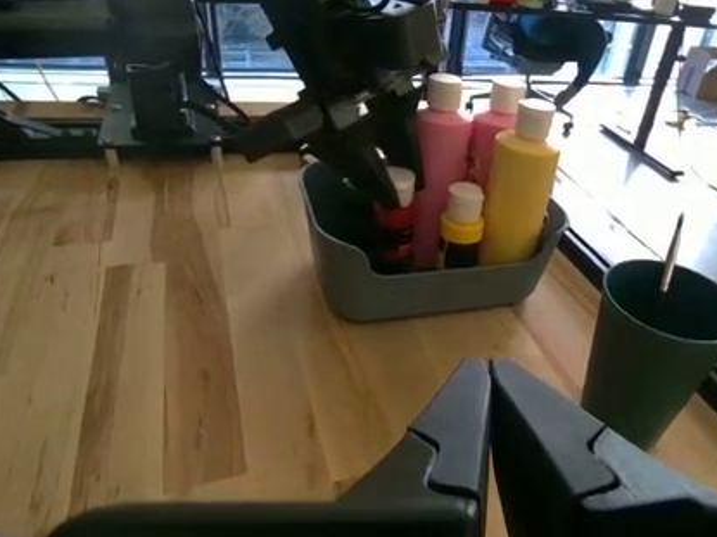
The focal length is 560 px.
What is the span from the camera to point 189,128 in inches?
26.69

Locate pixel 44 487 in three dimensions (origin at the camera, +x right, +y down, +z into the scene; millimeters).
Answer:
(-165, 117, 320)

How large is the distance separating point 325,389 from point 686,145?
361.7cm

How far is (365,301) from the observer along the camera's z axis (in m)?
0.422

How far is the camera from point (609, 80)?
12.237 feet

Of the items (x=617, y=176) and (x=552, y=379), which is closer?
(x=552, y=379)

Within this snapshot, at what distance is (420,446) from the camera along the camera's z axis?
0.068 meters

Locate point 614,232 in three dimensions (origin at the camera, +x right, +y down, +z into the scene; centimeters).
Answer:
(110.7, -15.9, 229.3)

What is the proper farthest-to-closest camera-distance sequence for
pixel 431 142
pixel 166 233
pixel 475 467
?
pixel 166 233
pixel 431 142
pixel 475 467

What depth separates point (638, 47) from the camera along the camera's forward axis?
11.589ft

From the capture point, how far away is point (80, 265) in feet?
1.621

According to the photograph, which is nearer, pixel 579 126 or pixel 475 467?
pixel 475 467

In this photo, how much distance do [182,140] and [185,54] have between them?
92mm

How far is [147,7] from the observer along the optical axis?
586 mm

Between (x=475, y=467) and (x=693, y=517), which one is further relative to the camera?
(x=475, y=467)

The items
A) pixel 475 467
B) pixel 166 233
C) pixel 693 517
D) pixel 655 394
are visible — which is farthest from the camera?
pixel 166 233

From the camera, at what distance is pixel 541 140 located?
397 mm

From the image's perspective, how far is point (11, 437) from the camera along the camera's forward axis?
0.348m

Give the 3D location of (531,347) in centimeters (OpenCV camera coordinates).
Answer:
(13.6, 6.2, 42.4)

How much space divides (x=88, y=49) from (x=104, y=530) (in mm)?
1024

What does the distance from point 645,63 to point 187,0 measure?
12.516ft

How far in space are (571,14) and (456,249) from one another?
2193 mm

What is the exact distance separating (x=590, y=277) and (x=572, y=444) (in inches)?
18.90
